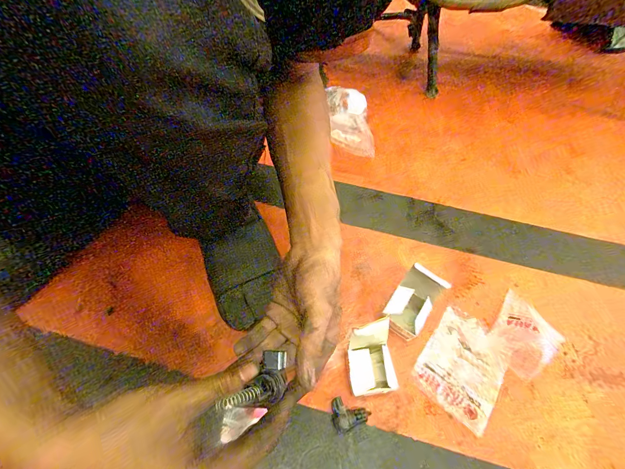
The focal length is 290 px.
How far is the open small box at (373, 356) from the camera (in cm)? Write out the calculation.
Opposite edges: (365, 324), (375, 394)
True size ≈ 9.7 cm
Size in pixels = √((375 - 365)² + (394 - 324)²) = 71 px
Depth = focal length × true size / size in pixels = 290 × 9.7 / 71 = 39.6 cm
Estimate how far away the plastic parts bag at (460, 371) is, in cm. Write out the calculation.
Opposite edges: (486, 329), (441, 407)
True size ≈ 12.8 cm
Size in pixels = √((486 - 441)² + (407 - 329)²) = 90 px
Depth = focal length × true size / size in pixels = 290 × 12.8 / 90 = 41.2 cm
